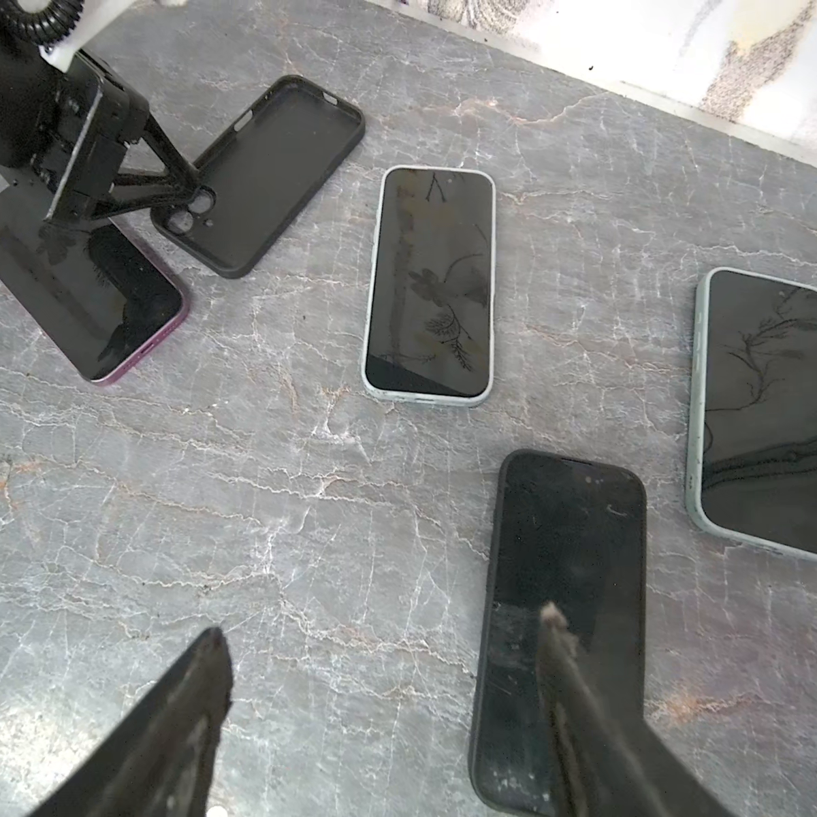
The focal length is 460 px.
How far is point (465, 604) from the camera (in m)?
0.230
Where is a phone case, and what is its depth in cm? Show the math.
Pixel: (274, 157)
Opposite edges: (190, 253), (327, 92)
Apparent span = √((327 - 190)² + (253 - 92)²) = 211 px
True span ≈ 15.1 cm
Distance = focal length · true span / apparent span = 460 · 15.1 / 211 = 32.9 cm
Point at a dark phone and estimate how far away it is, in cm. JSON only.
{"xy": [92, 284], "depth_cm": 27.7}
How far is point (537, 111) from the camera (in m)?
0.334
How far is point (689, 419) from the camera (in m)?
0.261
